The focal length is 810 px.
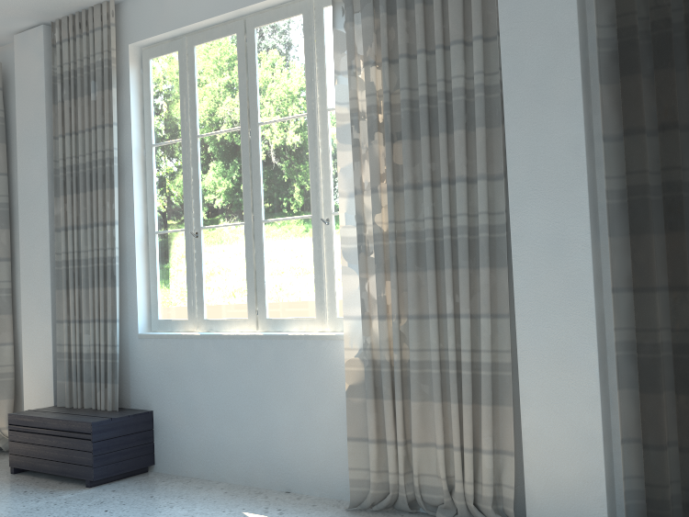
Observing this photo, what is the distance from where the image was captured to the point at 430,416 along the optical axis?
13.6ft

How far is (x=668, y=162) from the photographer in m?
3.41

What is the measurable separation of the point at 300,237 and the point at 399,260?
2.65ft

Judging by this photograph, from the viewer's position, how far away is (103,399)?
553 centimetres

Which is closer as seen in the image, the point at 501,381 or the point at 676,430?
the point at 676,430

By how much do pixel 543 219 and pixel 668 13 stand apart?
3.30 ft

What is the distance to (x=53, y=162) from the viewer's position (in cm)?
590

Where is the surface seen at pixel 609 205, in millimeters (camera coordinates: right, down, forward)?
(1172, -236, 3637)

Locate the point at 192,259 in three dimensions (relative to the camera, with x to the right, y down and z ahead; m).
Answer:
(-1.00, 0.01, 5.34)

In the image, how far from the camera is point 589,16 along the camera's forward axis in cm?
374

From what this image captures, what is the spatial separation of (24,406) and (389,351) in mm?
3274

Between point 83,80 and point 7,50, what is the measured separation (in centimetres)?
112

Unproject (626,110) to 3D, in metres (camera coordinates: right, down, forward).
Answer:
(1.21, -0.63, 3.51)

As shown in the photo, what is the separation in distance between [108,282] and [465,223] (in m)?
2.70

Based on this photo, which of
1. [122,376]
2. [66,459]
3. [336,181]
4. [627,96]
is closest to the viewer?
[627,96]

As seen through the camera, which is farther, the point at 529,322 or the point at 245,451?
the point at 245,451

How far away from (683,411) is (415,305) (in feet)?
4.40

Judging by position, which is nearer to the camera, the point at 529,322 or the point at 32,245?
the point at 529,322

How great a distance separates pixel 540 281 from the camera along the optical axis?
375 centimetres

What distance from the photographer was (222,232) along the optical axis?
521 cm

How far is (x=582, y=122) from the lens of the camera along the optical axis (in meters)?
3.63

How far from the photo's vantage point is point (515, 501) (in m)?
3.95

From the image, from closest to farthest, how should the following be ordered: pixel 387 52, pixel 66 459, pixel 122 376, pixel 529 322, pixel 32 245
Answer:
1. pixel 529 322
2. pixel 387 52
3. pixel 66 459
4. pixel 122 376
5. pixel 32 245
